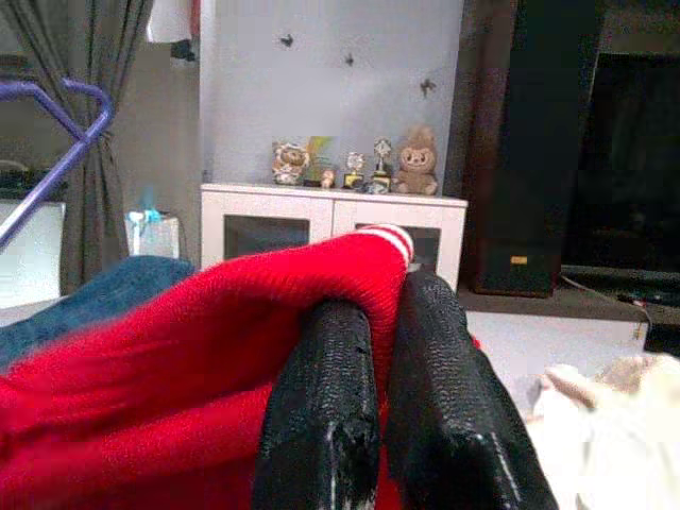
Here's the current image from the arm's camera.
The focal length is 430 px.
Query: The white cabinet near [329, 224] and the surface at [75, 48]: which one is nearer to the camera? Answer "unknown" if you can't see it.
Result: white cabinet near [329, 224]
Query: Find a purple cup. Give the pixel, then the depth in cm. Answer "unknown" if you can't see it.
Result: unknown
